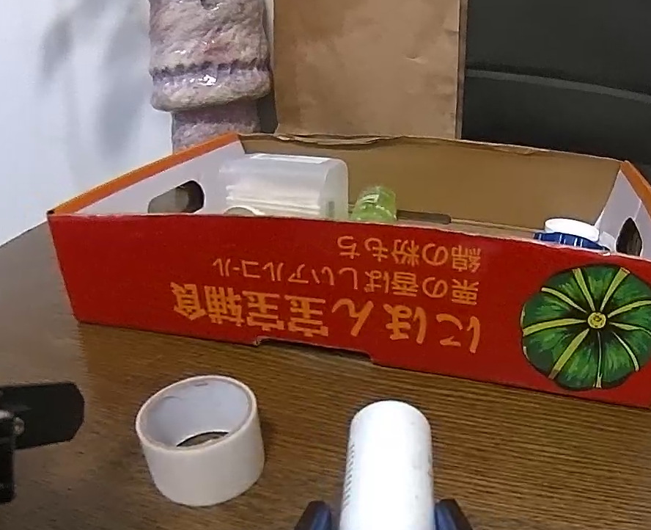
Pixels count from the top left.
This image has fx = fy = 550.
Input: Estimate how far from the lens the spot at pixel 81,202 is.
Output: The camera is 31.4 cm from the spot at pixel 81,202.
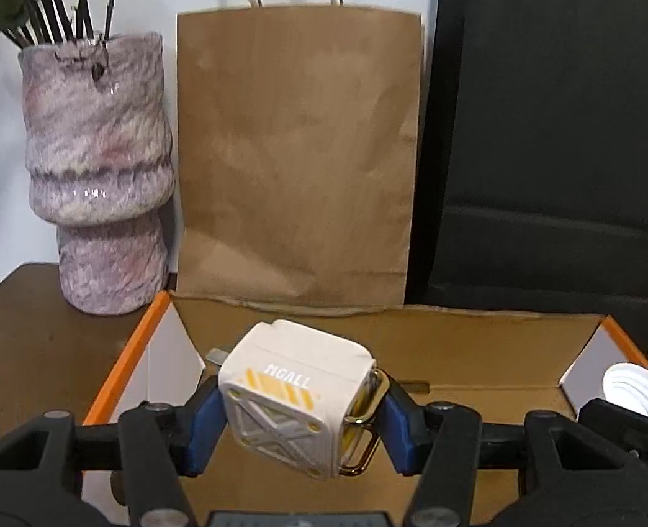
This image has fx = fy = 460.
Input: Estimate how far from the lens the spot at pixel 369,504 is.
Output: The camera is 24.3 cm from the spot at pixel 369,504.
